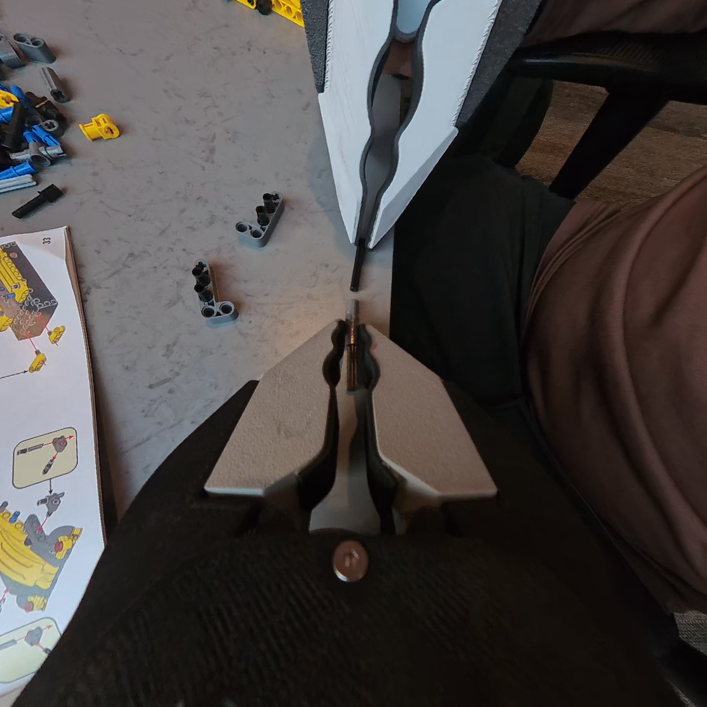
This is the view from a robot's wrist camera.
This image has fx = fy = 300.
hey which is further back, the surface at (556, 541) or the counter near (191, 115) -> The counter near (191, 115).
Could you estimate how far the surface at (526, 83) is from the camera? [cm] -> 60.2 cm.
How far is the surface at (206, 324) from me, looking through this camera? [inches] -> 5.7 in.
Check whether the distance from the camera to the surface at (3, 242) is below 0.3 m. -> Yes.
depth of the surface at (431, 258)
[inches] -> 11.1 in.
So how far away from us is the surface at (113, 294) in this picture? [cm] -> 14.3 cm.
